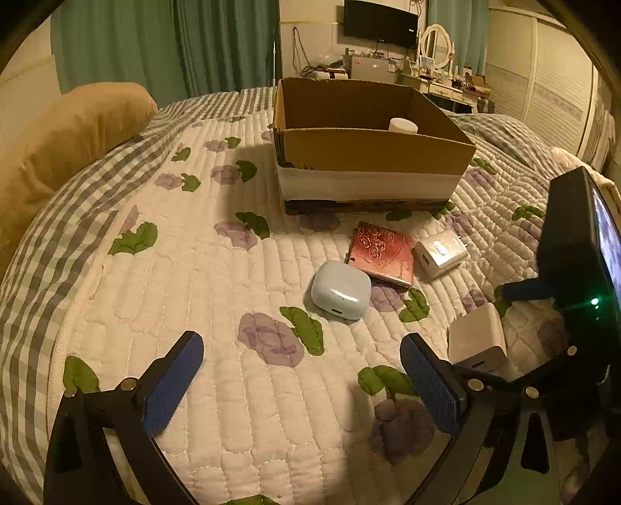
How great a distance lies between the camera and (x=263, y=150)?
33.8cm

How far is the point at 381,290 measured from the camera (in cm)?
20.9

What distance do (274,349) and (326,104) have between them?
1.156 feet

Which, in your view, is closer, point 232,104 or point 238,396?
point 238,396

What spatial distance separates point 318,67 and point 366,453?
2241 millimetres

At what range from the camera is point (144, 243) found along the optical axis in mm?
142

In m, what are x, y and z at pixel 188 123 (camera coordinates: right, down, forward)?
(-0.229, -0.291, 0.385)

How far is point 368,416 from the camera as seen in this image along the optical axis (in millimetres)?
111

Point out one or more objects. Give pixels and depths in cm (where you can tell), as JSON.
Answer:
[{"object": "pale blue earbud case", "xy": [340, 289], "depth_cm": 18.6}, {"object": "tan pillow", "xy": [70, 132]}, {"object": "cardboard box", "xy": [373, 152], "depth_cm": 19.9}, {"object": "red patterned case", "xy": [382, 253], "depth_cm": 22.9}, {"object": "floral quilt", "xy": [217, 311], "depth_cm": 14.3}, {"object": "white charger", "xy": [441, 253], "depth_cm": 21.4}]

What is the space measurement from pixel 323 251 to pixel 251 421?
0.554 ft

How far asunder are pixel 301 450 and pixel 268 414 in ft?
0.081

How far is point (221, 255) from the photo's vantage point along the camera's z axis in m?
0.189

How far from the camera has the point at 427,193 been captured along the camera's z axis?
247mm

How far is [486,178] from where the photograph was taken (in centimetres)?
26.0

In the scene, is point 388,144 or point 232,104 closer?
point 388,144

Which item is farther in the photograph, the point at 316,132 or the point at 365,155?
the point at 365,155

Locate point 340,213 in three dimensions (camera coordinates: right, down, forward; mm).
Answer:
(46, -61, 273)

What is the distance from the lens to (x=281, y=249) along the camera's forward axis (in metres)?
0.223
